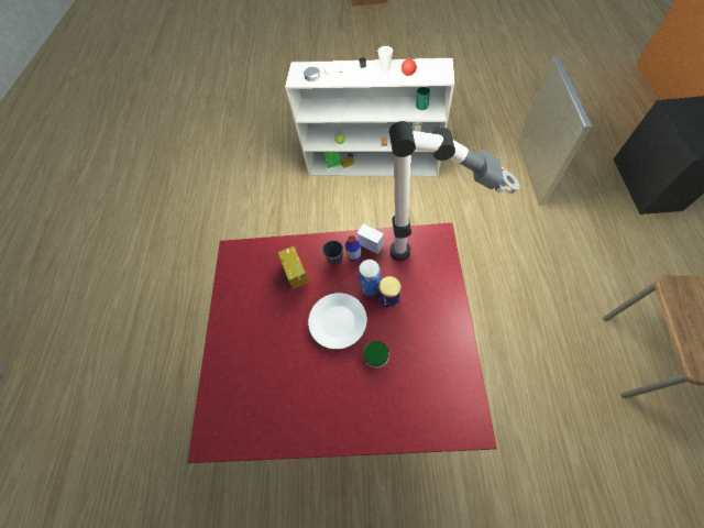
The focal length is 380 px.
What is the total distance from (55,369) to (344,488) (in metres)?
1.691

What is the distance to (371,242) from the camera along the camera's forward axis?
1.410 m

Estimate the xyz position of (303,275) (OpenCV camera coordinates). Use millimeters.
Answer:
(-176, 42, 1364)

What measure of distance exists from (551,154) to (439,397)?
5.269 feet

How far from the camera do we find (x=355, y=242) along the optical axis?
1373mm

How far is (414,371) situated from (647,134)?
2004 mm

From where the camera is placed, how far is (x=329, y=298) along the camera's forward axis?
1370mm

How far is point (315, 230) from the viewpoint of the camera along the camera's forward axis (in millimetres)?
2364

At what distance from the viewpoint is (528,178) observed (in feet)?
7.924

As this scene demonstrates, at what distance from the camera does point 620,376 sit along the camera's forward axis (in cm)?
182.4

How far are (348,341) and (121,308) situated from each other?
5.330ft

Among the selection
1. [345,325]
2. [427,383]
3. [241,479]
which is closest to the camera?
[427,383]

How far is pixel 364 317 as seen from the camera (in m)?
1.323

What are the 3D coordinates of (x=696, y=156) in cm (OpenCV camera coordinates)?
(167.1, -52.0, 183.7)

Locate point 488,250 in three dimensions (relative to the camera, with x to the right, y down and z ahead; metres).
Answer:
(0.794, -0.080, 2.200)

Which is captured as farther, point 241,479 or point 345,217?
point 345,217

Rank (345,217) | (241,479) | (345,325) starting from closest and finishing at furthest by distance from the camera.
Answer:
1. (345,325)
2. (241,479)
3. (345,217)

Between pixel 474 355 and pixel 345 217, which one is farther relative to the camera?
pixel 345 217

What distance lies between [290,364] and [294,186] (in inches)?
60.42

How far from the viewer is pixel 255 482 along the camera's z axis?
174.1 cm

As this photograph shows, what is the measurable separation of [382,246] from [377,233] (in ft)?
0.260

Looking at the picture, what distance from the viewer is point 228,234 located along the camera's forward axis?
240.2 centimetres

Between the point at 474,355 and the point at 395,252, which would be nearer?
the point at 474,355
